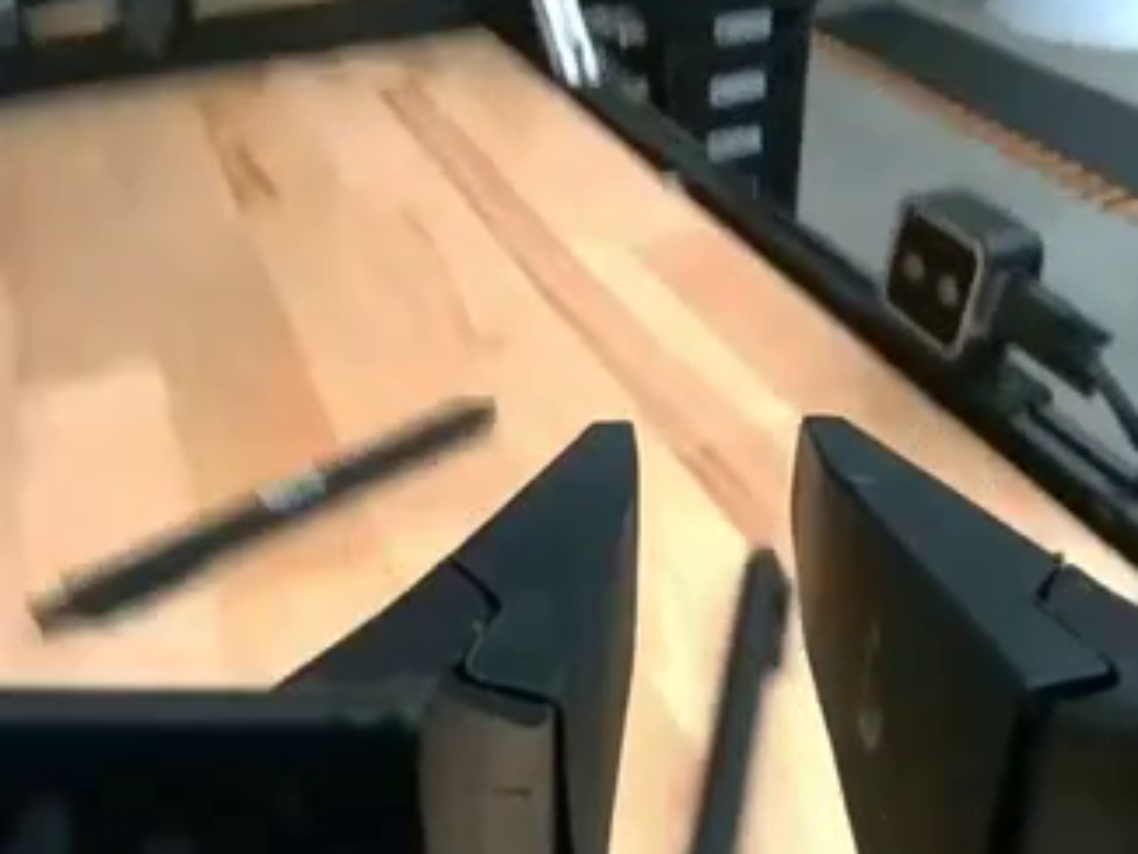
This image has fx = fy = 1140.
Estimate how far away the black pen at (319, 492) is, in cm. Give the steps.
Real size ≈ 14.2 cm
Edges: (37, 622), (492, 414)
Apparent size = √((492 - 37)² + (622 - 414)²) = 500 px
Depth = focal length · real size / apparent size = 1140 · 14.2 / 500 = 32.4 cm
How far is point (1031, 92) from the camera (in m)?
3.00
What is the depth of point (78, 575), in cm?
31.3
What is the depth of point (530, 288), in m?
0.45
